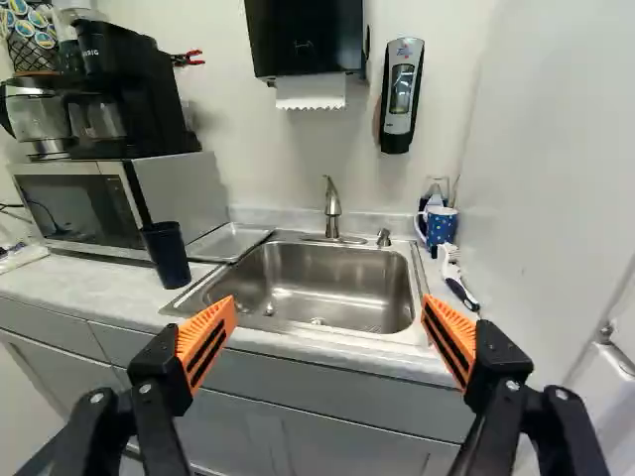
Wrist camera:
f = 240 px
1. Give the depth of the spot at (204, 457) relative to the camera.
Estimated at 75.5 cm.
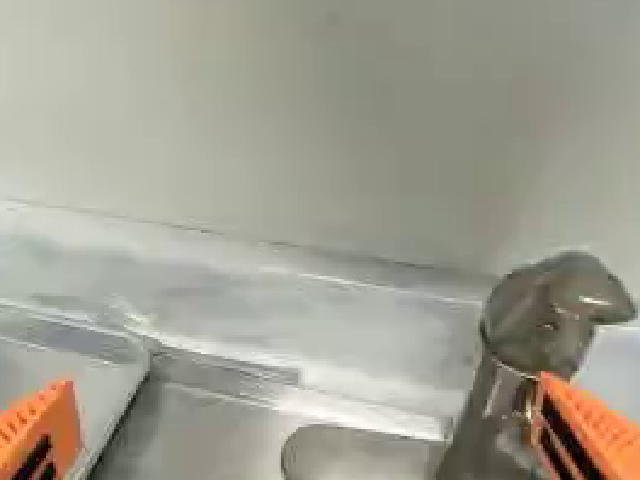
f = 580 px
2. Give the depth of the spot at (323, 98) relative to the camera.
Estimated at 34.1 cm.
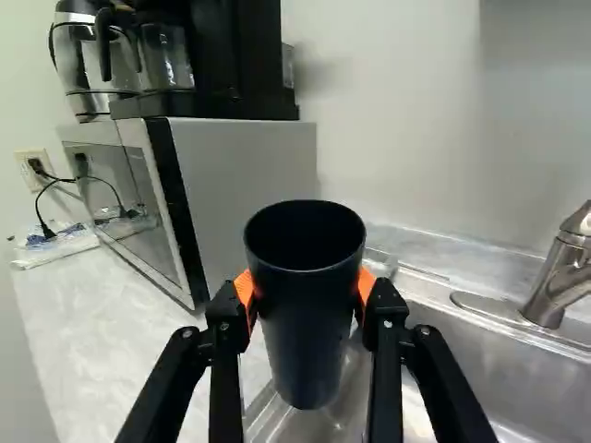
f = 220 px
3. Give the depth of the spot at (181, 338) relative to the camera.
Estimated at 11.7 cm.
